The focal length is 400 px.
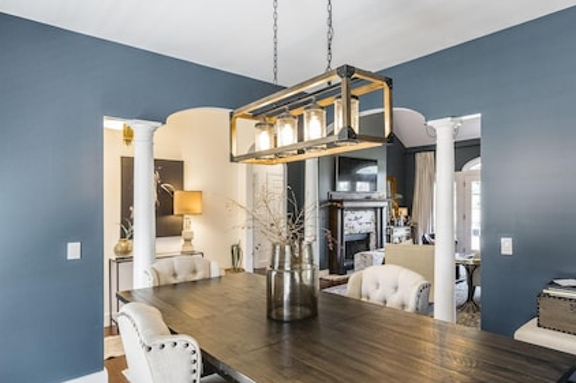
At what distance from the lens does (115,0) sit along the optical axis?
2667mm

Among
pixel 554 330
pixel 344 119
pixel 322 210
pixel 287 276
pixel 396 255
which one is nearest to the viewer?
pixel 344 119

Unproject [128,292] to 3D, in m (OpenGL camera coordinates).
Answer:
(-1.00, -0.65, -2.64)

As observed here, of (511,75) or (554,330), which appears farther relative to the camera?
(511,75)

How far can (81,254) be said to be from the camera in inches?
124

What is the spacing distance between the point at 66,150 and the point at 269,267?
2.03 metres

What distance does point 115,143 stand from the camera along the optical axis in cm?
489

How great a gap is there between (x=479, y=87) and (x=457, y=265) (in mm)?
3311

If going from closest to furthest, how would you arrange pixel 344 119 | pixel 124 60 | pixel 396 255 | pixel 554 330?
1. pixel 344 119
2. pixel 554 330
3. pixel 124 60
4. pixel 396 255

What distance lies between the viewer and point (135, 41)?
3.31m

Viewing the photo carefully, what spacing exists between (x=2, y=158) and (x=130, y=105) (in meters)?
0.95

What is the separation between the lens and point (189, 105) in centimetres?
373

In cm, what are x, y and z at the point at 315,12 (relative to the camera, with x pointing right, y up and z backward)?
(20, 118, -268)

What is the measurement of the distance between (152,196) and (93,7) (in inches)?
57.4

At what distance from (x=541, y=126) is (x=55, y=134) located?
3451 mm

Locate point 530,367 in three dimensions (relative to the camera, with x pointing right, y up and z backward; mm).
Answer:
(834, -605, -1250)

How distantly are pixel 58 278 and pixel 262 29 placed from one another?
234 cm

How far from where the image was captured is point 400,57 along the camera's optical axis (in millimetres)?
3443

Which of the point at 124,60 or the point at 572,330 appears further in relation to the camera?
the point at 124,60

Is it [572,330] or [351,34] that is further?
[351,34]

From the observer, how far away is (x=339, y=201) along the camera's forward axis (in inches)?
299

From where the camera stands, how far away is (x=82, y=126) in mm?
3187

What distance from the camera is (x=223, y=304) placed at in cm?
226
